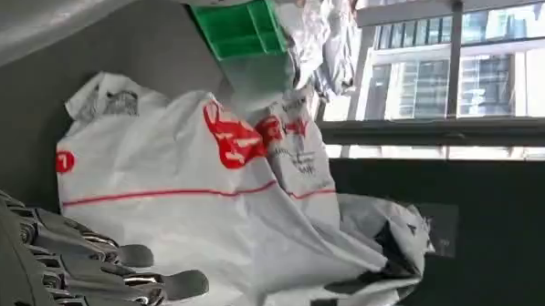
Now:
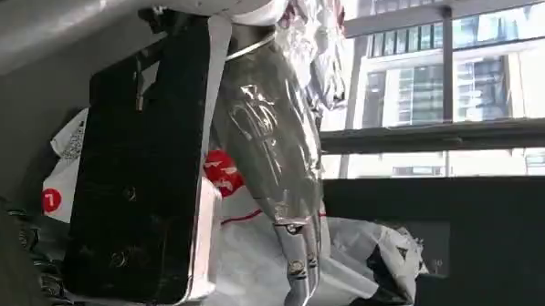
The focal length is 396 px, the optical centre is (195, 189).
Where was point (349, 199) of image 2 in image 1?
[357, 179]
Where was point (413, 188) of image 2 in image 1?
[420, 169]
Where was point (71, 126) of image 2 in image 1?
[86, 89]
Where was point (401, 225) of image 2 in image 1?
[411, 203]
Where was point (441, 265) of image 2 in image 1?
[448, 245]
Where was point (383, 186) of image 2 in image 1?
[390, 166]
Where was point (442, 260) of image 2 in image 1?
[449, 240]
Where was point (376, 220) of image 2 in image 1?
[387, 197]
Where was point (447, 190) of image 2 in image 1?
[454, 173]
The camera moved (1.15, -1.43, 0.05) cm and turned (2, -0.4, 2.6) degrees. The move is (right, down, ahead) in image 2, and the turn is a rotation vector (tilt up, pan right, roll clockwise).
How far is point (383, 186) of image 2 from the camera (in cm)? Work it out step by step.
Match in image 1: (390, 166)
Lens distortion: small
Without the rotation = (390, 166) rotated by (-2, 0.4, -2.6) degrees = (392, 171)
Disparity in y = 171 − 186 = -15 px
Pixels from centre = 171 − 189 = -18 px
Depth = (focal length × move down − pixels from centre × move ahead) ÷ disparity = (396 × (-1.43) − (-18) × 0.05) ÷ (-15) = (-566.28 − (-0.9)) ÷ (-15) = -565.38 ÷ (-15) = 37.7 cm
